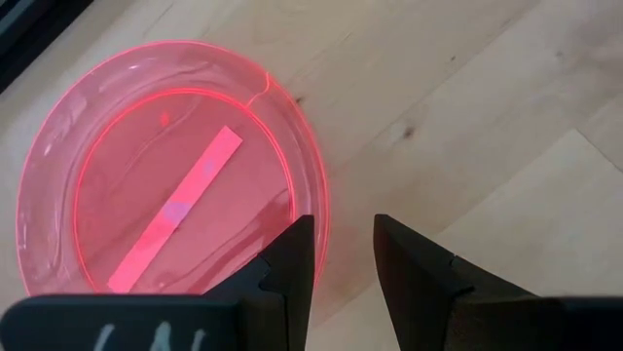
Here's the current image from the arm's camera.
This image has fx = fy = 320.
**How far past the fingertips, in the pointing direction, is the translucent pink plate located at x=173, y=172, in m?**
Approximately 0.04 metres

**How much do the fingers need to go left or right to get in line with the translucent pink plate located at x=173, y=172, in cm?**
Left: 8 centimetres

